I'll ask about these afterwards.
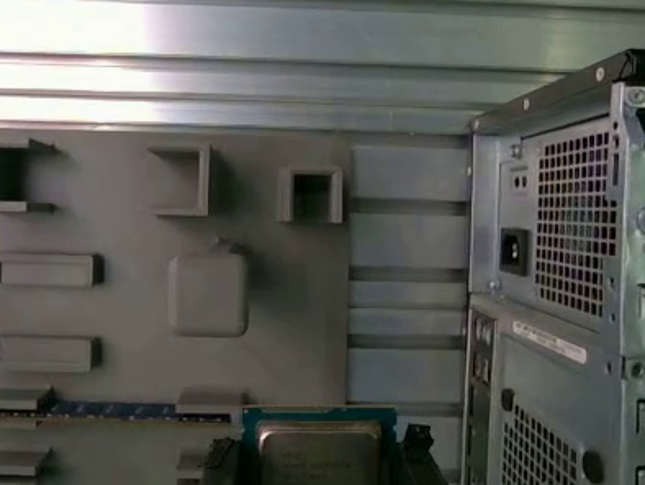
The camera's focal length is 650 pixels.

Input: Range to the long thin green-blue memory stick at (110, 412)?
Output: Roughly 14.1 inches.
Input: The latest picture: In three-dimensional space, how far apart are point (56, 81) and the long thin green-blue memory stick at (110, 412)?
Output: ~7.6 inches
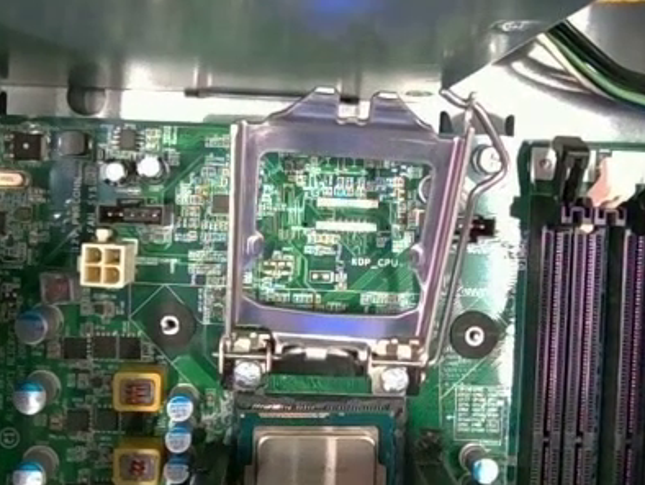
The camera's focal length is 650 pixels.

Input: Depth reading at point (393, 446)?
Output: 6.3 inches or so.
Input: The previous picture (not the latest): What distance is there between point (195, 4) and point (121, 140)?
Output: approx 3.6 inches
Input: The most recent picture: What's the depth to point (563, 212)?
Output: Its depth is about 6.0 inches.
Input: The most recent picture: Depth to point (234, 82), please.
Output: Looks like 6.0 inches.
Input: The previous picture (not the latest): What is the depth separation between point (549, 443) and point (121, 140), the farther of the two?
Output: Point (121, 140) is farther by 3.6 inches.
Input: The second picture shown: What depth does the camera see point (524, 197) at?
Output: I'd say 6.4 inches.
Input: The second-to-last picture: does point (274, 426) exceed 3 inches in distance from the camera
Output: Yes
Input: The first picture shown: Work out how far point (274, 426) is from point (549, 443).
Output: Looks like 6.4 inches.
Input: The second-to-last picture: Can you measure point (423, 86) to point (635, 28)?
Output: About 5.3 inches, straight-line.
